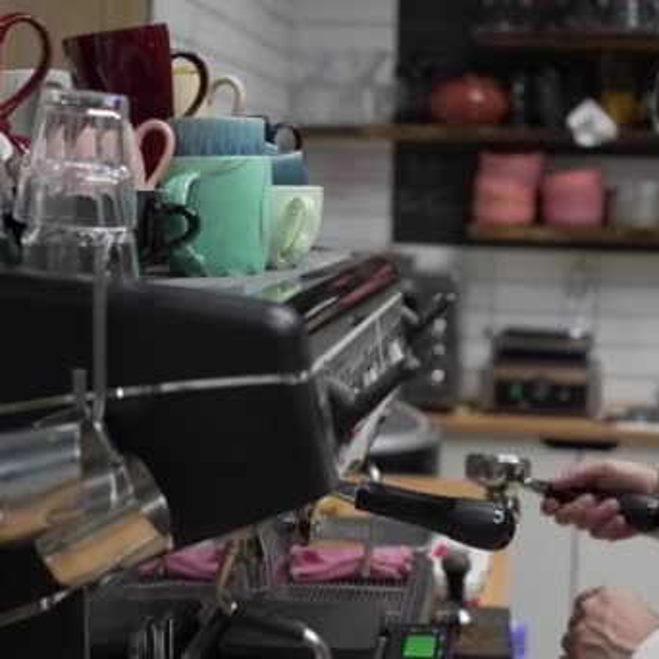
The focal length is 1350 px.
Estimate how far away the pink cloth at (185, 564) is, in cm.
152.0
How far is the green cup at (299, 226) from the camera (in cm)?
129.9
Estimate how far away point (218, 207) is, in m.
1.161
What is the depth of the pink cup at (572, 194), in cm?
381.8
